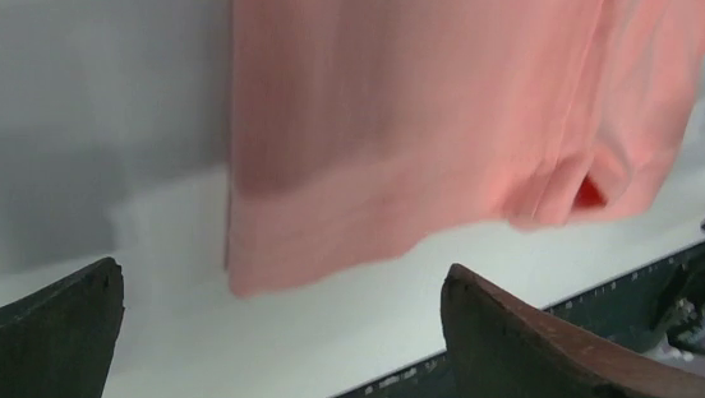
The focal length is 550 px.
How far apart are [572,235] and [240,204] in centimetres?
19.8

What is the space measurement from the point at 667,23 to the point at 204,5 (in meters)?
0.185

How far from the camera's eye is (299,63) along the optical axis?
0.147m

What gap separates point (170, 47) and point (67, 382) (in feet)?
0.255

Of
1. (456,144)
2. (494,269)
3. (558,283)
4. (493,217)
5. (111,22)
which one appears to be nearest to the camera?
(111,22)

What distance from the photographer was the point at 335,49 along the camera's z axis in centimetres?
15.1

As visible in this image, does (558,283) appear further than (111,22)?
Yes

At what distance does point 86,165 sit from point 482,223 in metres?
0.165

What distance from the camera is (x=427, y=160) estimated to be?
0.652ft

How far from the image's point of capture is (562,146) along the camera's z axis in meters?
0.228

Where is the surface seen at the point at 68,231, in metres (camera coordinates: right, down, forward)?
(-0.076, 0.009, 0.141)

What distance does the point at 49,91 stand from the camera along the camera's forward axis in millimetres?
118

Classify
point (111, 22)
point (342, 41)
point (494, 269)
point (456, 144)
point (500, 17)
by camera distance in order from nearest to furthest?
point (111, 22) → point (342, 41) → point (500, 17) → point (456, 144) → point (494, 269)

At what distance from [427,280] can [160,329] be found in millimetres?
119

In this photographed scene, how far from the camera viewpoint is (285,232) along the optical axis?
0.594ft

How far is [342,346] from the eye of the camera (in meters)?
0.245

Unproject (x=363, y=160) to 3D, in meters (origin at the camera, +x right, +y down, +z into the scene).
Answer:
(0.003, -0.013, 0.182)

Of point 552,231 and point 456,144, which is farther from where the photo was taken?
point 552,231

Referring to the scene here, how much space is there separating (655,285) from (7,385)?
417mm

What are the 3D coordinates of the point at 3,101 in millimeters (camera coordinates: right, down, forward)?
(-77, -22, 114)

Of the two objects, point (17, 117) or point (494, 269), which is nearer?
point (17, 117)

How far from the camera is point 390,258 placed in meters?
0.221

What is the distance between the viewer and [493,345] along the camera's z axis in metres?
0.110
